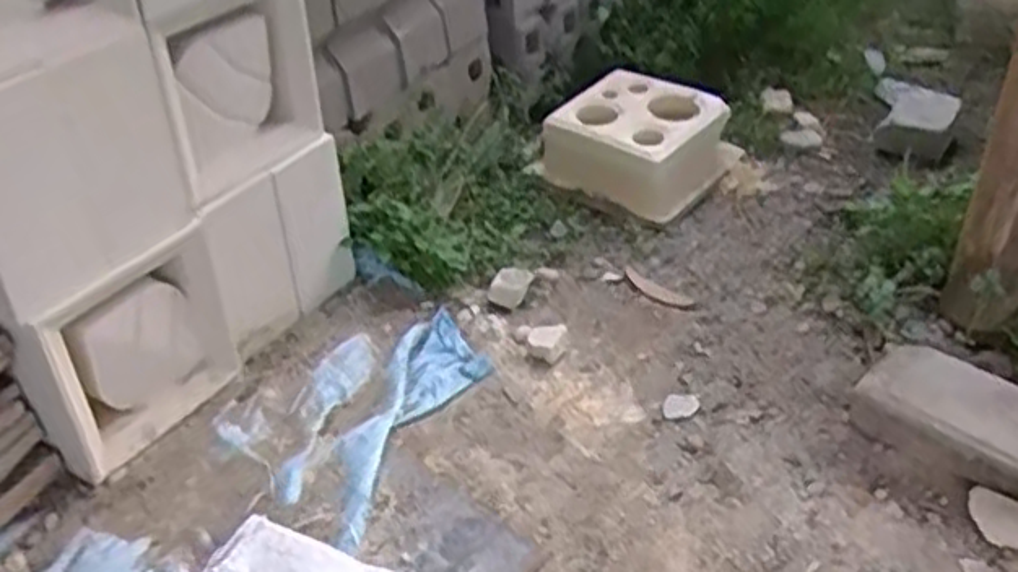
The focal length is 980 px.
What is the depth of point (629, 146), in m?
1.45
